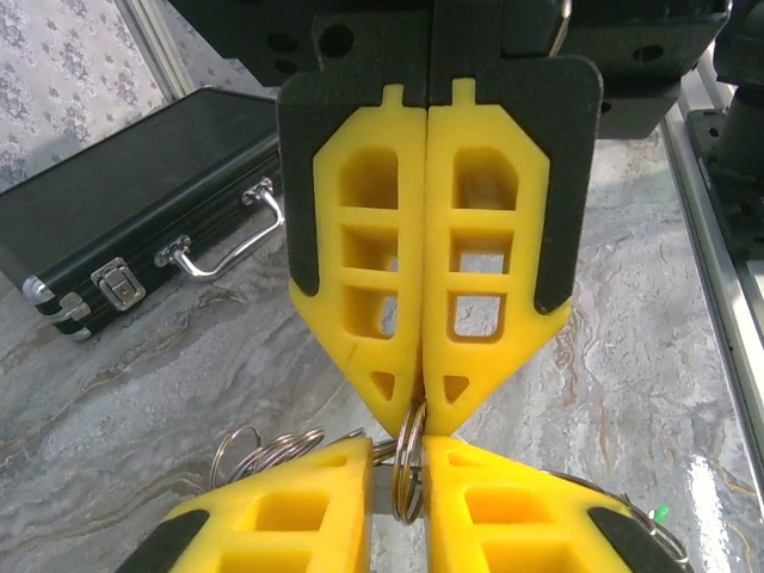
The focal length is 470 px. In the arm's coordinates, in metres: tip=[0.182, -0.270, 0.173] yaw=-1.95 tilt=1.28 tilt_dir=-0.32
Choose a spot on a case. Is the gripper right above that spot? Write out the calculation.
Case: at (99, 229)
Spot straight below the gripper: (394, 463)
Offset right in the picture ≈ -0.251 m
Offset up in the picture ≈ 0.253 m
Picture right, in the arm's axes = (cos(yaw), sin(yaw)) = (cos(-1.95), sin(-1.95)) = (-0.370, -0.929)
Picture up, in the arm's axes = (-sin(yaw), cos(yaw)) = (0.929, -0.370)
Move = offset right × picture right + offset up × picture up = -0.251 × (-0.370, -0.929) + 0.253 × (0.929, -0.370) = (0.328, 0.140) m
New position = tip + move = (0.182, -0.270) + (0.328, 0.140) = (0.510, -0.130) m
Length of the move = √(0.328² + 0.140²) = 0.357 m
Lined up (within 0.02 m)? 0.357 ≥ 0.02, so no
